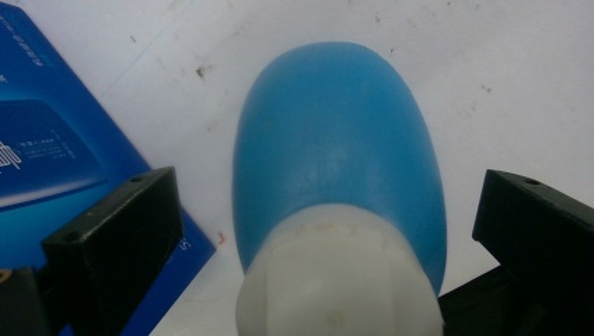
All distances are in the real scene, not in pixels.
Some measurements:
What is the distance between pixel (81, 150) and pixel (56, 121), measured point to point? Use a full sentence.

Taking depth into account, pixel (81, 150) and pixel (56, 121) are 0.9 in apart.

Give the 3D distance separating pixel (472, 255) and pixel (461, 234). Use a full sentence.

Between pixel (472, 255) and pixel (461, 234), the distance is 0.8 in.

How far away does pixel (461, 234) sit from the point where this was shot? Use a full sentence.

In this image, the depth of pixel (461, 234) is roughly 9.2 in.

